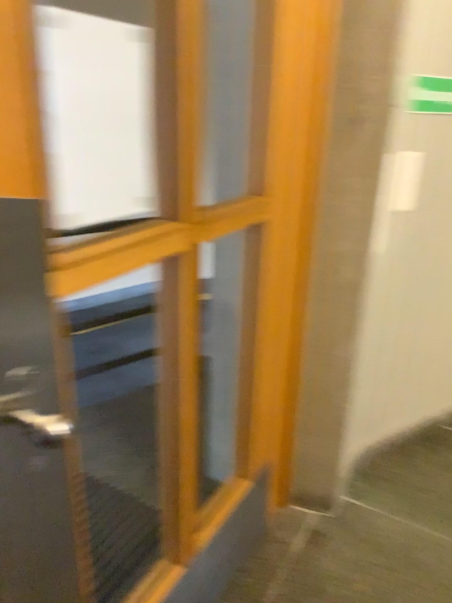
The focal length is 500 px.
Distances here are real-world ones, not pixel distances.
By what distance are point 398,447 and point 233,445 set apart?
88 centimetres

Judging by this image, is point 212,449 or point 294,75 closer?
point 294,75

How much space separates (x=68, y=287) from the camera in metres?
0.74

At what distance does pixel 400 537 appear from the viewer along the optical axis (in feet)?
5.91

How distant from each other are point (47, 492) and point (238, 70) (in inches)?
48.0

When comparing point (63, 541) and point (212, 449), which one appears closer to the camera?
point (63, 541)

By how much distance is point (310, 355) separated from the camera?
1693mm

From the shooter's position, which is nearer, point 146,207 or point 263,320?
point 146,207

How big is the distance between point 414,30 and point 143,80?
3.90 feet

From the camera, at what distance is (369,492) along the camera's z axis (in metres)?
2.02

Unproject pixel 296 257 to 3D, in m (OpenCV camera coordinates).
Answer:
(0.23, -0.12, 1.57)

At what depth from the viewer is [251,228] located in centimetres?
129

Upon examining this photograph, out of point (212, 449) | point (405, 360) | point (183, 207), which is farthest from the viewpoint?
point (405, 360)

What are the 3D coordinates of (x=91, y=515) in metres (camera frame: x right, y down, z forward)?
(-0.49, 0.81, 1.83)

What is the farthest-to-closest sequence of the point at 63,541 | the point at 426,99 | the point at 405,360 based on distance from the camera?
the point at 405,360 → the point at 426,99 → the point at 63,541

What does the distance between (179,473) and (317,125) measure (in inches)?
40.3

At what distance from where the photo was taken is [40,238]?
69 cm

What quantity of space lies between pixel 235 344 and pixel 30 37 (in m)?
1.23

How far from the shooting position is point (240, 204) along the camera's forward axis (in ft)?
3.96

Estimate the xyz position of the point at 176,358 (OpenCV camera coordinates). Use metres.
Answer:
(-0.11, 0.14, 1.08)

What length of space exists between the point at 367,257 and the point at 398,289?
1.17 ft

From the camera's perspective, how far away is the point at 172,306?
41.1 inches

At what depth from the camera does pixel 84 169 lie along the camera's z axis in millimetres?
787
